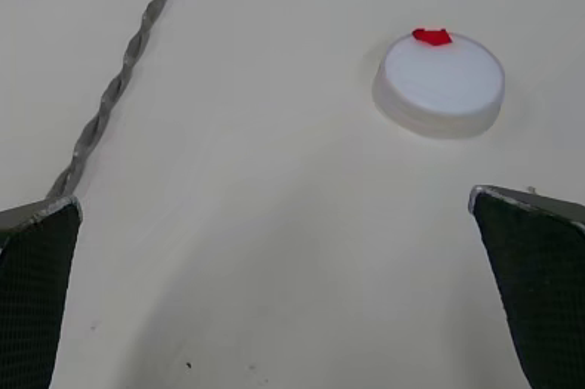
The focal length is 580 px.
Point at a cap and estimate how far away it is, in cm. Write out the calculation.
Location: (439, 83)
Edge pixels: (380, 65), (501, 105)
Size in pixels = sqrt((501 - 380)^2 + (105 - 65)^2) = 127 px
Real size ≈ 3.8 cm
Distance = focal length * real size / size in pixels = 580 * 3.8 / 127 = 17.4 cm
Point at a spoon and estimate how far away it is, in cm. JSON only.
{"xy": [129, 67], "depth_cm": 19.4}
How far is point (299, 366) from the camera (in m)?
0.130
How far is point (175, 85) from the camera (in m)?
0.188
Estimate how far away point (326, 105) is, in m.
0.181
